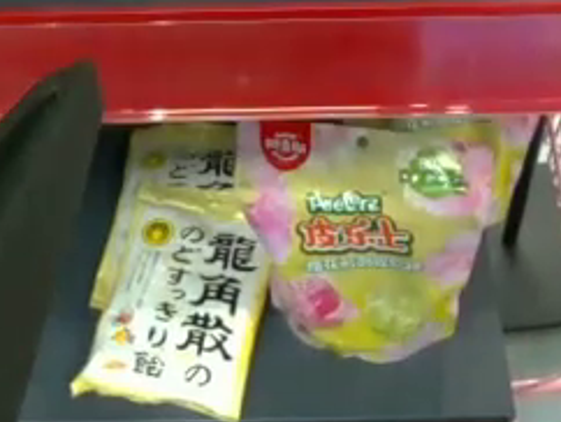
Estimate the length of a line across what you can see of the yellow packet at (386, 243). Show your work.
Actual size ≈ 14.9 cm
Opposite edges: (261, 237), (477, 249)
Apparent size = √((477 - 261)² + (249 - 237)²) = 216 px
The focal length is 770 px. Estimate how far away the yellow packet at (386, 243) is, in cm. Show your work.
Distance from the camera = focal length × actual size / apparent size = 770 × 14.9 / 216 = 53.1 cm
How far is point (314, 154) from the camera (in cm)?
51.9
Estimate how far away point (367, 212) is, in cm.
51.7
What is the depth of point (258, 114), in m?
0.267
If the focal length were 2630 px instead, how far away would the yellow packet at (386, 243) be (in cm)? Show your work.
Distance from the camera = focal length × actual size / apparent size = 2630 × 14.9 / 216 = 181.4 cm
